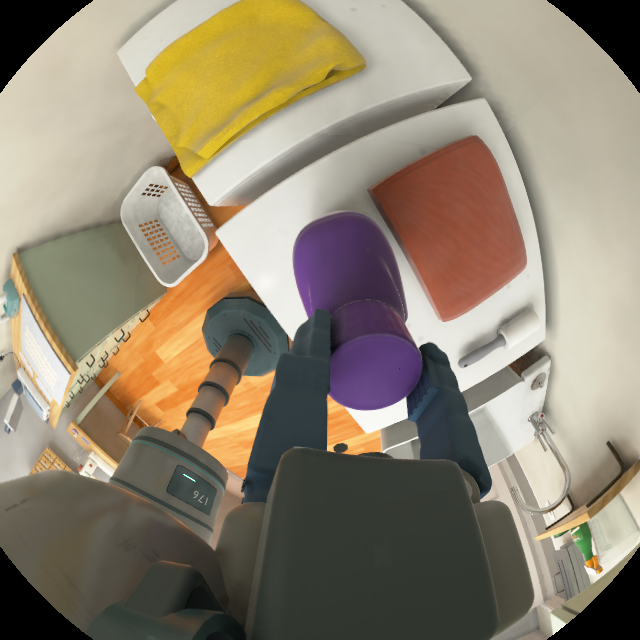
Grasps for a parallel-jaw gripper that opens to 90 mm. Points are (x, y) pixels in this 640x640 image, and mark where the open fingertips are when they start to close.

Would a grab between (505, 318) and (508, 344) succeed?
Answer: Yes

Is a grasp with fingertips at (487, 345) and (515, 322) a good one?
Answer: No

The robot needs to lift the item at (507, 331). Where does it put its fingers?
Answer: [[501, 320], [503, 351]]

